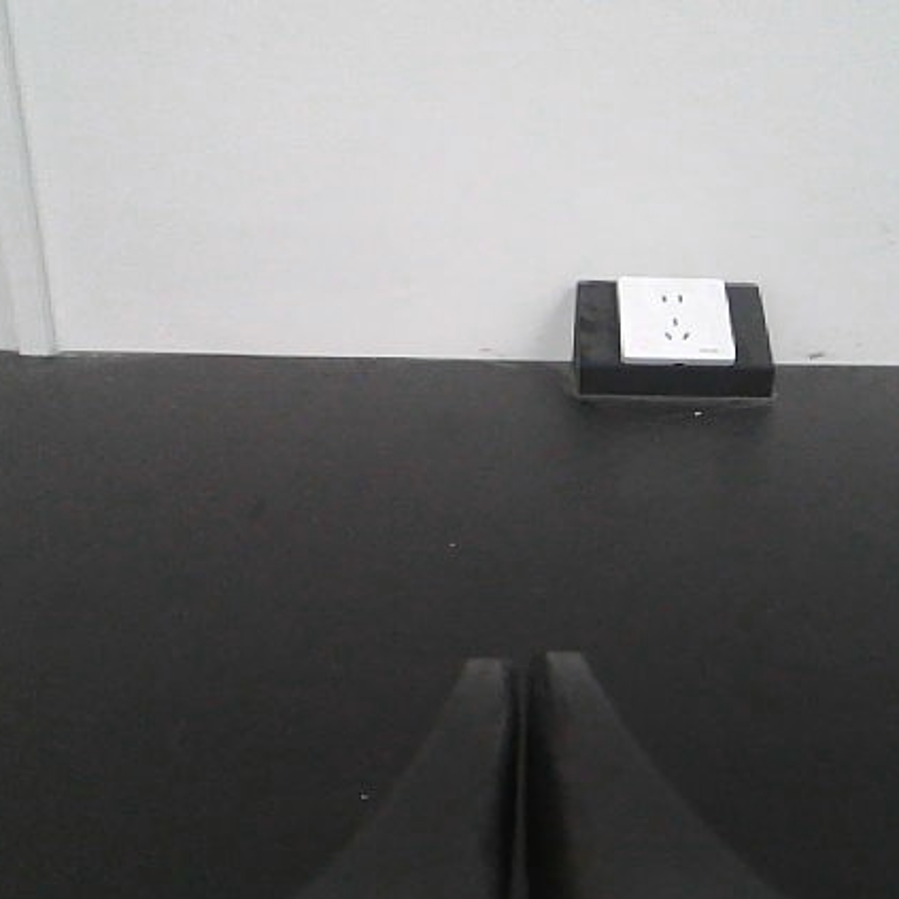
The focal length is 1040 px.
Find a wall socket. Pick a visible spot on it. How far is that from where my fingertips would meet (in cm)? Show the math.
Where the fingertips would meet: at (523, 727), depth ≈ 12.0 cm
Wall socket: at (676, 319), depth ≈ 80.6 cm
Forward = object depth - fingertip depth = 80.6 - 12.0 = 68.6 cm
Right of the fingertips ≈ 12.0 cm
Down from the fingertips ≈ -14.3 cm
Total distance = sqrt(forward^2 + right^2 + down^2) = sqrt(68.6^2 + 12.0^2 + (-14.3)^2) = 71.1 cm
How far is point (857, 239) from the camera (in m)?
0.841
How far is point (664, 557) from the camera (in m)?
0.545
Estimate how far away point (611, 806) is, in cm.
8.4
